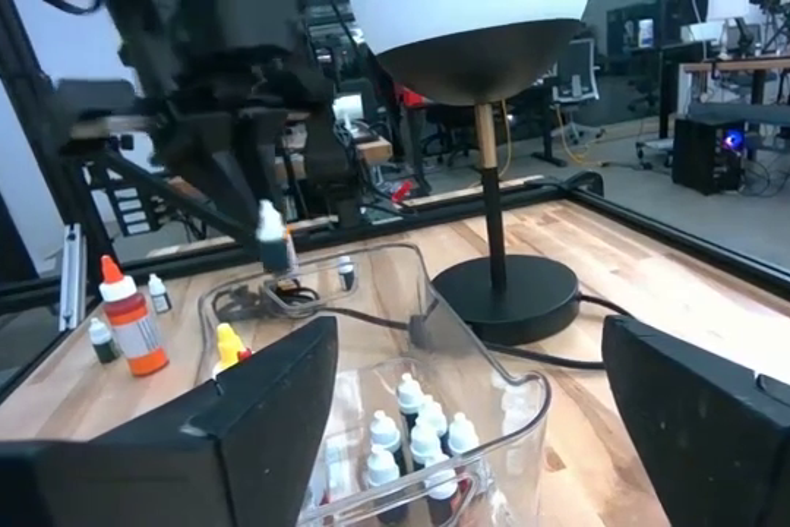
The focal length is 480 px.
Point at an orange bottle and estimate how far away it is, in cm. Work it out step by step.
Pixel: (132, 321)
Endpoints: (104, 256), (152, 372)
Apparent size = sqrt((152 - 104)**2 + (372 - 256)**2) = 126 px
Actual size ~ 12.0 cm
Distance = focal length * actual size / apparent size = 480 * 12.0 / 126 = 45.7 cm
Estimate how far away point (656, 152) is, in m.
4.100
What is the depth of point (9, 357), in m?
0.604
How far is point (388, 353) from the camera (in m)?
0.435
